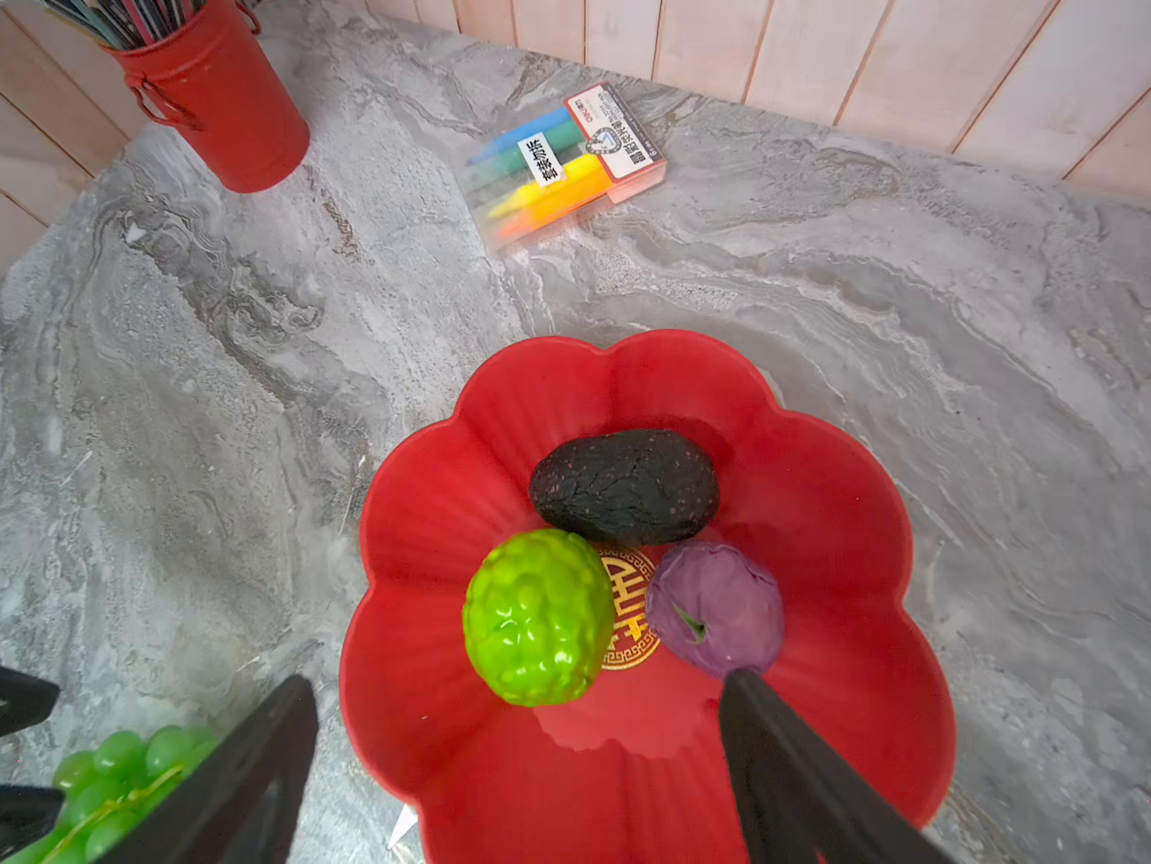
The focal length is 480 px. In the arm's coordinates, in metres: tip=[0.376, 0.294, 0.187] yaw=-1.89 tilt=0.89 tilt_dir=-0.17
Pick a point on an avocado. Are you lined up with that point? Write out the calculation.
Avocado: pixel (626, 487)
Spot straight below the gripper: (572, 677)
Offset right in the picture ≈ 0.028 m
Offset up in the picture ≈ 0.076 m
Picture right, in the arm's axes = (cos(yaw), sin(yaw)) = (cos(-1.89), sin(-1.89)) = (-0.314, -0.949)
Picture up, in the arm's axes = (-sin(yaw), cos(yaw)) = (0.949, -0.314)
Move = offset right × picture right + offset up × picture up = 0.028 × (-0.314, -0.949) + 0.076 × (0.949, -0.314) = (0.063, -0.050) m
Goal = tip + move = (0.376, 0.294) + (0.063, -0.050) = (0.439, 0.244) m
Length of the move = √(0.063² + (-0.050)²) = 0.080 m
Lined up (within 0.02 m)? 0.080 ≥ 0.02, so no
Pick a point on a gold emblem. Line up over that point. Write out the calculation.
Gold emblem: pixel (630, 568)
Spot straight below the gripper: (572, 677)
Offset right in the picture ≈ 0.028 m
Offset up in the picture ≈ 0.048 m
Picture right, in the arm's axes = (cos(yaw), sin(yaw)) = (cos(-1.89), sin(-1.89)) = (-0.314, -0.949)
Picture up, in the arm's axes = (-sin(yaw), cos(yaw)) = (0.949, -0.314)
Move = offset right × picture right + offset up × picture up = 0.028 × (-0.314, -0.949) + 0.048 × (0.949, -0.314) = (0.037, -0.042) m
Goal = tip + move = (0.376, 0.294) + (0.037, -0.042) = (0.413, 0.252) m
Length of the move = √(0.037² + (-0.042)²) = 0.056 m
Lined up before moving (within 0.02 m)? 0.056 ≥ 0.02, so no
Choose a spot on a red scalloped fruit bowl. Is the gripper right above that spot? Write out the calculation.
Red scalloped fruit bowl: pixel (597, 778)
Spot straight below the gripper: (572, 677)
Offset right in the picture ≈ 0.007 m
Offset up in the picture ≈ -0.042 m
Picture right, in the arm's axes = (cos(yaw), sin(yaw)) = (cos(-1.89), sin(-1.89)) = (-0.314, -0.949)
Picture up, in the arm's axes = (-sin(yaw), cos(yaw)) = (0.949, -0.314)
Move = offset right × picture right + offset up × picture up = 0.007 × (-0.314, -0.949) + (-0.042) × (0.949, -0.314) = (-0.042, 0.007) m
Goal = tip + move = (0.376, 0.294) + (-0.042, 0.007) = (0.334, 0.301) m
Length of the move = √((-0.042)² + 0.007²) = 0.043 m
Lined up (within 0.02 m)? 0.043 ≥ 0.02, so no
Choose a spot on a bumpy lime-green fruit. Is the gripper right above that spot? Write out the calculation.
Bumpy lime-green fruit: pixel (539, 598)
Spot straight below the gripper: (572, 677)
Offset right in the picture ≈ -0.011 m
Offset up in the picture ≈ 0.028 m
Picture right, in the arm's axes = (cos(yaw), sin(yaw)) = (cos(-1.89), sin(-1.89)) = (-0.314, -0.949)
Picture up, in the arm's axes = (-sin(yaw), cos(yaw)) = (0.949, -0.314)
Move = offset right × picture right + offset up × picture up = -0.011 × (-0.314, -0.949) + 0.028 × (0.949, -0.314) = (0.030, 0.002) m
Goal = tip + move = (0.376, 0.294) + (0.030, 0.002) = (0.406, 0.296) m
Length of the move = √(0.030² + 0.002²) = 0.030 m
Lined up (within 0.02 m)? 0.030 ≥ 0.02, so no
